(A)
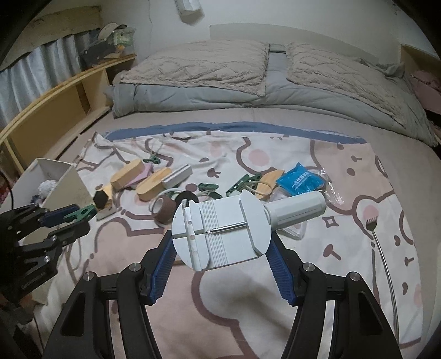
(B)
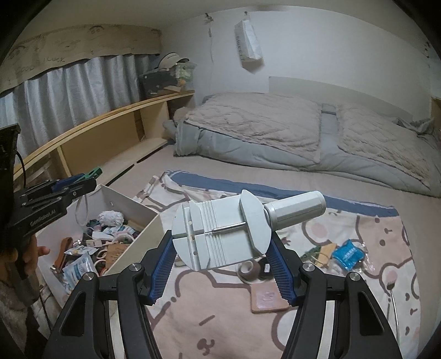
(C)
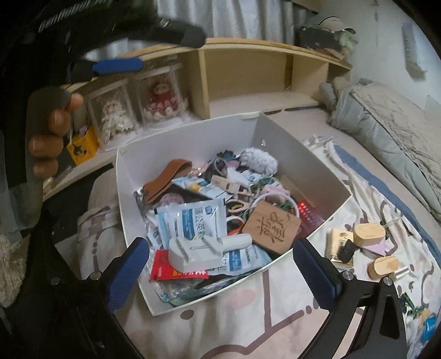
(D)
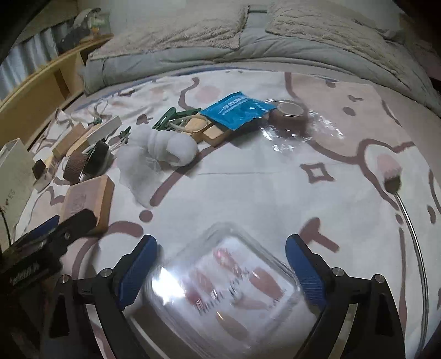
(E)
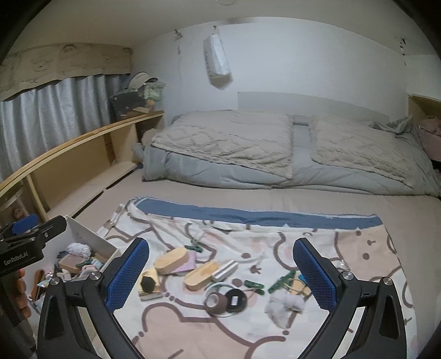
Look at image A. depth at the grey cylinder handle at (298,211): 105 millimeters
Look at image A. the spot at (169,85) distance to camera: 614 millimeters
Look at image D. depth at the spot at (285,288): 85 millimeters
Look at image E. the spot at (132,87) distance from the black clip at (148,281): 1131 millimeters
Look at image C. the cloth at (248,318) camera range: 190 millimeters
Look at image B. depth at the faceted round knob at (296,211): 103 millimeters
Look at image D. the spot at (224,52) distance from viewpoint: 438 millimeters
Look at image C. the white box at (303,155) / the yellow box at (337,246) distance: 177 millimeters
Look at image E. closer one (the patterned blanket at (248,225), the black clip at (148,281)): the black clip
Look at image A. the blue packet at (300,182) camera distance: 268 millimeters
